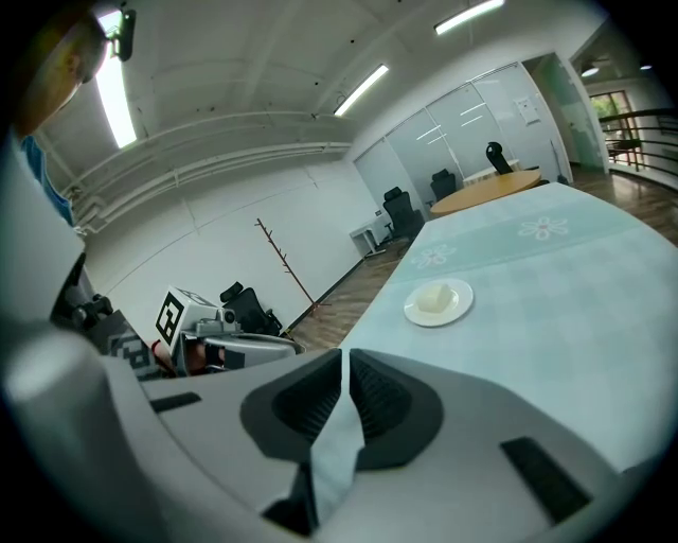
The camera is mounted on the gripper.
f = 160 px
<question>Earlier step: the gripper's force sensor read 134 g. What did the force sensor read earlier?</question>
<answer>It read 134 g.</answer>
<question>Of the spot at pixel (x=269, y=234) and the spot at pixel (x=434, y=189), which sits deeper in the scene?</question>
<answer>The spot at pixel (x=434, y=189) is farther.</answer>
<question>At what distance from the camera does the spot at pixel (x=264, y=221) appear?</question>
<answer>Close to 2.47 m.</answer>
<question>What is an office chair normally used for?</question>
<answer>It is used for sitting on, usually while working at a desk or table.</answer>
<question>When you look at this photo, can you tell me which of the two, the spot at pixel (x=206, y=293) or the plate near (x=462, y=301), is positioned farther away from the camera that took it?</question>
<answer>I think the spot at pixel (x=206, y=293).</answer>
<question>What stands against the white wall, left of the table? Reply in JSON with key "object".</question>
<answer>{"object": "coat rack"}</answer>
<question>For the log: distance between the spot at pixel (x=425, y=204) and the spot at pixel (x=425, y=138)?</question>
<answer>Straight line: 1.39 m.</answer>
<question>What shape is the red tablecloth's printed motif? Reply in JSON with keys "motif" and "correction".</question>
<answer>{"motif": "flower", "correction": "The tablecloth is pale blue-green, not red."}</answer>
